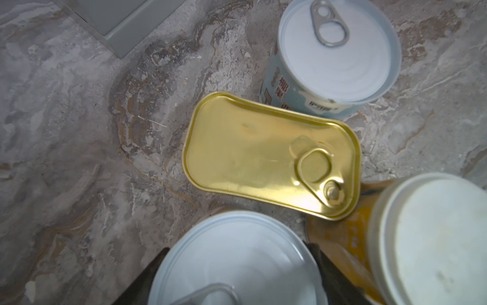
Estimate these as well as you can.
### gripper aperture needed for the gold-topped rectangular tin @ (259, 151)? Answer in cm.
5.2 centimeters

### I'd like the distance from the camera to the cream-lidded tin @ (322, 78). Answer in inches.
3.8 inches

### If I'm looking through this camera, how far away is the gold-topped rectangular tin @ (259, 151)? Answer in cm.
9.9 centimeters

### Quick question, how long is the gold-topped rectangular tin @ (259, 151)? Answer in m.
0.102 meters

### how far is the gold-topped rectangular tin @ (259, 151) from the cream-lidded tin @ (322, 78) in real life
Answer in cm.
5.3 centimeters

